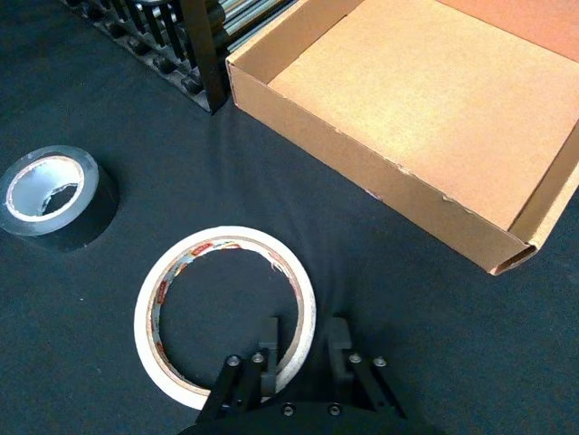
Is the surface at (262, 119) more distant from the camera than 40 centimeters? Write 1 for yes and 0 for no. 0
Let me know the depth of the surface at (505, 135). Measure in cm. about 23.2 centimeters
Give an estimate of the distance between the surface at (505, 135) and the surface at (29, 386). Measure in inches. about 12.1 inches
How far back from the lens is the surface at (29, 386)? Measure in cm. about 17.1 centimeters
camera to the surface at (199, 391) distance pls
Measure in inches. about 6.4 inches
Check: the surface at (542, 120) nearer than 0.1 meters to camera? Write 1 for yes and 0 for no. 0
